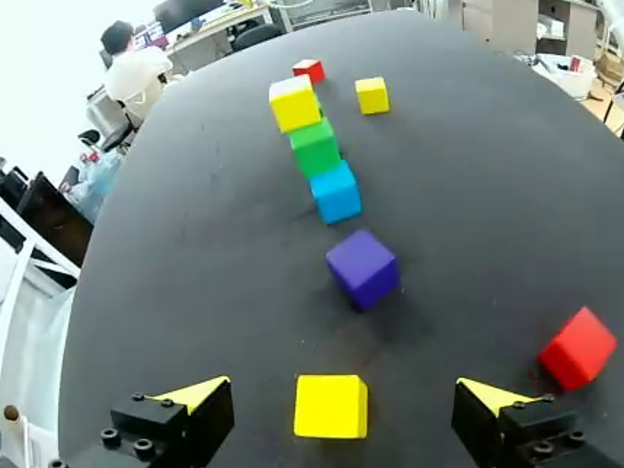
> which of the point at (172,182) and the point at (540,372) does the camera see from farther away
The point at (172,182)
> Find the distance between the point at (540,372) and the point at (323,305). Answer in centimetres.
~14cm
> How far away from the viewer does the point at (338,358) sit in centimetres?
~17cm
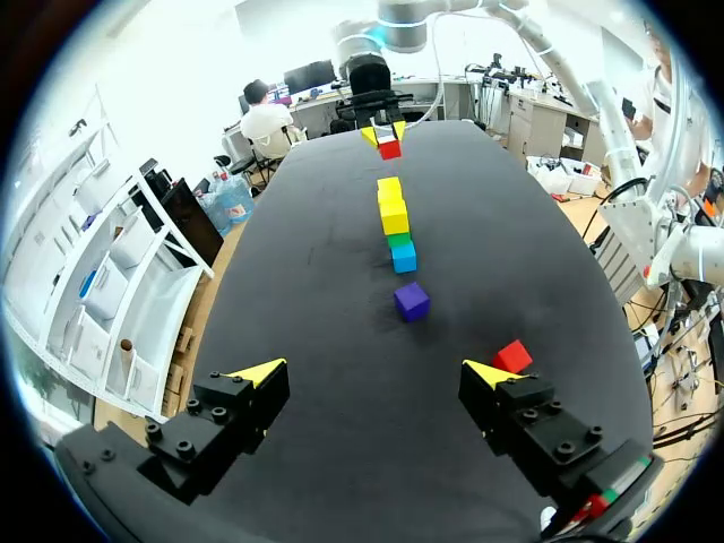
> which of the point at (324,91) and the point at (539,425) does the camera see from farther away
The point at (324,91)
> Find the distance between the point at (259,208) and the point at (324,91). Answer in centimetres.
~247cm
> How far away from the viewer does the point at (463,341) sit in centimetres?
~26cm
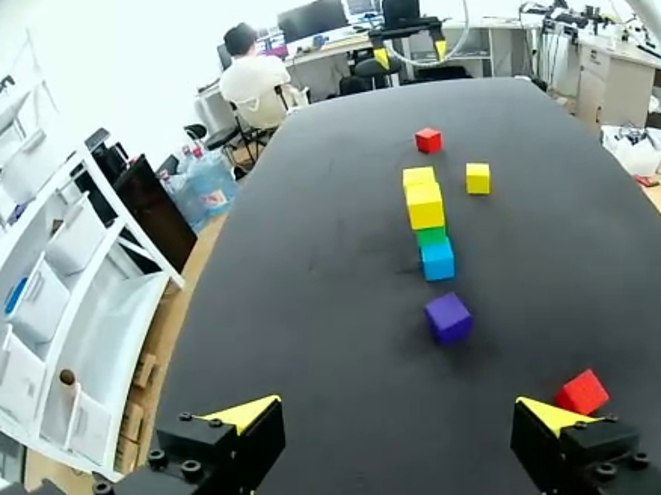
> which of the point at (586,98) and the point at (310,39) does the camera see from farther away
The point at (310,39)
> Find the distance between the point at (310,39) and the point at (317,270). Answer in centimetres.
~285cm
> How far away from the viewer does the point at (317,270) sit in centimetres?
~38cm
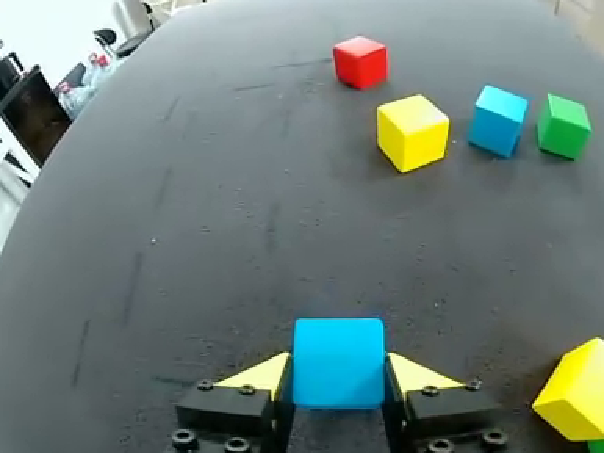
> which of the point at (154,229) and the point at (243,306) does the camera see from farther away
The point at (154,229)
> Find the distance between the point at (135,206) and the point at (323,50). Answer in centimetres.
~22cm
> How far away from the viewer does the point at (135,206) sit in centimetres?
~21cm
